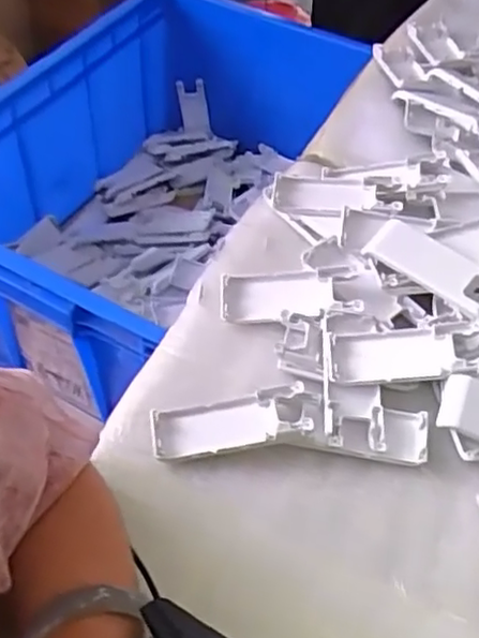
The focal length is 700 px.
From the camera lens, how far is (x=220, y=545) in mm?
424

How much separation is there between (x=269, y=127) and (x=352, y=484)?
651 millimetres

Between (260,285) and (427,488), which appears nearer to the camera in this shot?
(427,488)

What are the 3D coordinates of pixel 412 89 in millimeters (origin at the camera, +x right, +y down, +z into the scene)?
(164, -218, 677)

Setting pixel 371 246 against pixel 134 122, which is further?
pixel 134 122

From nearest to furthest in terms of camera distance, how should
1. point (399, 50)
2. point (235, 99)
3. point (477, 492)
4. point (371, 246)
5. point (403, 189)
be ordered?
point (477, 492) < point (371, 246) < point (403, 189) < point (399, 50) < point (235, 99)

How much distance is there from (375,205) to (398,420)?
17.9 cm

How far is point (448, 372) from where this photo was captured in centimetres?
47.5

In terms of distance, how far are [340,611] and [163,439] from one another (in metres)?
0.154

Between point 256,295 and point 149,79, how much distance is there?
1.953 feet

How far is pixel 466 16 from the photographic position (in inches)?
33.56

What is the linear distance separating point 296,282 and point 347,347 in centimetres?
6.6

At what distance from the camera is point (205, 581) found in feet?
1.343

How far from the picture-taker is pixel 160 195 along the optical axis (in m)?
0.980

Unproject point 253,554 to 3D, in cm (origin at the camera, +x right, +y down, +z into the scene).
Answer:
(0.8, 14.3, 42.2)

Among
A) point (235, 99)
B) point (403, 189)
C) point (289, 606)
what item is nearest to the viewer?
point (289, 606)

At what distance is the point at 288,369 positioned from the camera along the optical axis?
1.634 feet

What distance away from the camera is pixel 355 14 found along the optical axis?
3.214 ft

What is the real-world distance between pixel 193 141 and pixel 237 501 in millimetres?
695

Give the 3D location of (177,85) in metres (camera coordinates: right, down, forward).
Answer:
(-0.088, -0.331, 0.997)

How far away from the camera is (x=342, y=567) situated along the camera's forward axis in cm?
41.9

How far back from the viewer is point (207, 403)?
483 millimetres
